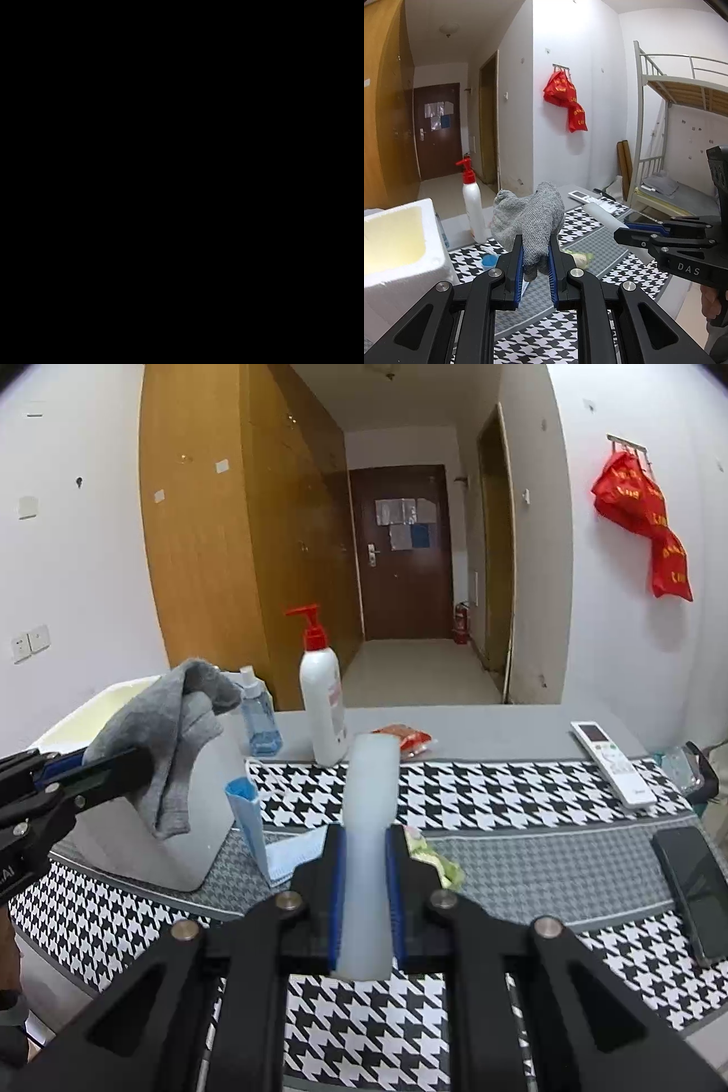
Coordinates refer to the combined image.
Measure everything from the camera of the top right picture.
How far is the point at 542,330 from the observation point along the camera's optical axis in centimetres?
18.5

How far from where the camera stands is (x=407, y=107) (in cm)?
202.0

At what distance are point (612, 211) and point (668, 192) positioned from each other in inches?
50.28

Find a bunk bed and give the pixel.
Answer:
(686, 94)

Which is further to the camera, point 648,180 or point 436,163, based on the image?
point 436,163

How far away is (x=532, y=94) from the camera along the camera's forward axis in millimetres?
1322

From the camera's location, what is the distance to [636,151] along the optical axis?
1329mm

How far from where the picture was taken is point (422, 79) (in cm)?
240.9

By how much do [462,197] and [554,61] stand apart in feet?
7.055

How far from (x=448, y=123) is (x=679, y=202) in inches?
157.48

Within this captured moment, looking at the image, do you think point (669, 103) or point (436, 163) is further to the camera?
point (436, 163)

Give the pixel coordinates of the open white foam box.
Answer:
[380, 246]

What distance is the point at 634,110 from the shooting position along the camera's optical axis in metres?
2.102

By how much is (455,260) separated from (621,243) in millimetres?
331

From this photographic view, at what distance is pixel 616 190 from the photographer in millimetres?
2105

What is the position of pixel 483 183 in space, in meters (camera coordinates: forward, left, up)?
(2.927, 1.109, -0.008)

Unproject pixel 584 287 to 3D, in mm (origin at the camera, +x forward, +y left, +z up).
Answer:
(66, -18, -47)

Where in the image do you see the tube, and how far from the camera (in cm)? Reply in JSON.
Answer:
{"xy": [601, 216], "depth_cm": 19.4}

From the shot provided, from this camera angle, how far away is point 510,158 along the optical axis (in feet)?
6.188

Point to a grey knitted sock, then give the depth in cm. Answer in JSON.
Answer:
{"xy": [531, 221], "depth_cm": 11.3}

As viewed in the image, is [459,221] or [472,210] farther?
[459,221]
